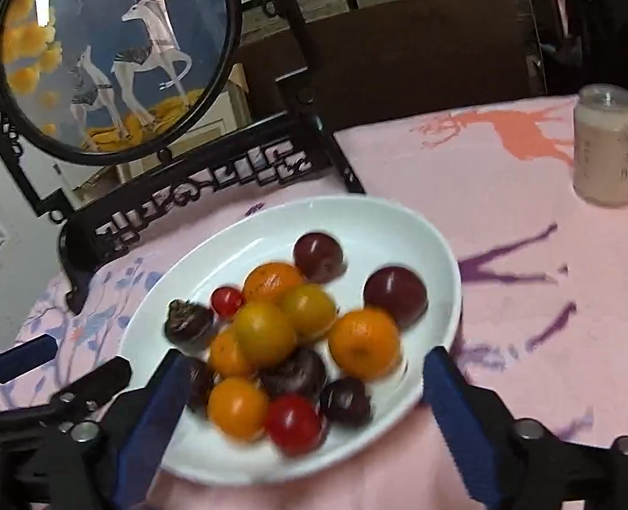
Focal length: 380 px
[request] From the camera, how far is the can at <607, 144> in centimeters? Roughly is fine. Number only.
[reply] 22
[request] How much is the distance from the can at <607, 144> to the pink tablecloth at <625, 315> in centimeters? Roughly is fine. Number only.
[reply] 13
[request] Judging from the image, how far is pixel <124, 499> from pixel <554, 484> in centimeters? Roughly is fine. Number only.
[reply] 9
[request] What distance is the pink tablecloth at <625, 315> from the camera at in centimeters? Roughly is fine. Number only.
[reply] 18
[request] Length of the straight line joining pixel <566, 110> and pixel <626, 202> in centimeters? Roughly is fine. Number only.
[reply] 22
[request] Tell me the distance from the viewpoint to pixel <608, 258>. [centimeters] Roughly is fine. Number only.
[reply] 22
